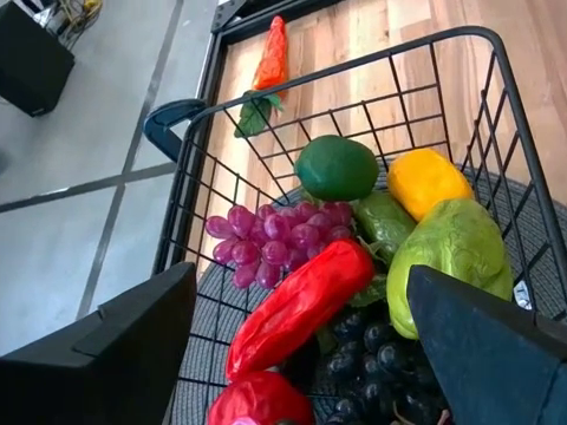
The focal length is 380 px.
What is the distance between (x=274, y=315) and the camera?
0.247 metres

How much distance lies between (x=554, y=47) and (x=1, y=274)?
8.638 feet

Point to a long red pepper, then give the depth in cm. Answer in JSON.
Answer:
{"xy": [297, 303], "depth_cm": 24.4}

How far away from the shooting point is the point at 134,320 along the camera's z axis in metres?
0.070

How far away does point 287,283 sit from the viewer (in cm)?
25.1

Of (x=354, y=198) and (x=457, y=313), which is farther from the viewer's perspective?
(x=354, y=198)

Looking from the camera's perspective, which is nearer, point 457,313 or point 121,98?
point 457,313

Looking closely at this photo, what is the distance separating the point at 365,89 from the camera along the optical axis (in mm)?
402

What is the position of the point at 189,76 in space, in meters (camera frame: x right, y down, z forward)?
(-0.543, -0.789, 2.203)

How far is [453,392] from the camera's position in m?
0.086

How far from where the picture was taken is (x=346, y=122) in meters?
0.392

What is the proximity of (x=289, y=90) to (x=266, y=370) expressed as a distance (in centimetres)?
32.2

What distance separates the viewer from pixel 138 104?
2.316 meters

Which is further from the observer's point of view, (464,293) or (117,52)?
(117,52)

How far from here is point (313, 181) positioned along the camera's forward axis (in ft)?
0.907

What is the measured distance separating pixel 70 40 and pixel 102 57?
29.64 inches

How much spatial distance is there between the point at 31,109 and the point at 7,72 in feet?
1.117

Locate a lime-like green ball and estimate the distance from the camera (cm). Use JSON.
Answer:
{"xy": [336, 168], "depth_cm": 27.4}

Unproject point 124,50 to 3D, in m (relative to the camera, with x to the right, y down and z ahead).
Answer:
(-1.168, -1.194, 2.781)
